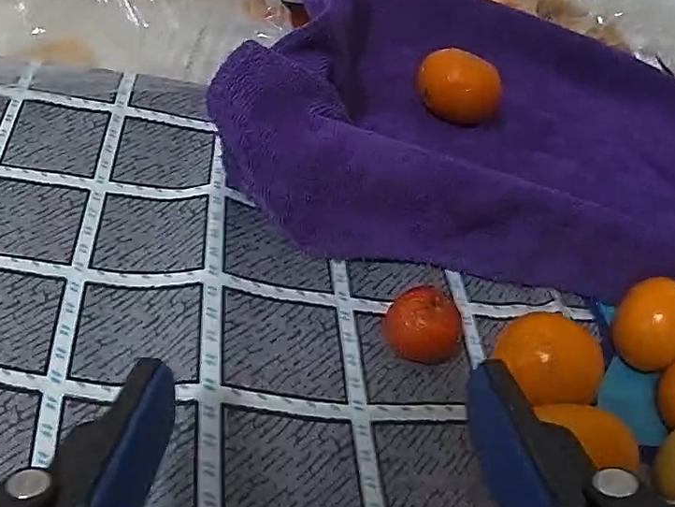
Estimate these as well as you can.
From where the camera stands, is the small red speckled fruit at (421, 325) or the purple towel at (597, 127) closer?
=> The small red speckled fruit
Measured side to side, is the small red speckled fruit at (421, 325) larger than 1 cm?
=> Yes
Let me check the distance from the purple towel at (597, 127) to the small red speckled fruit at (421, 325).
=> 9 in
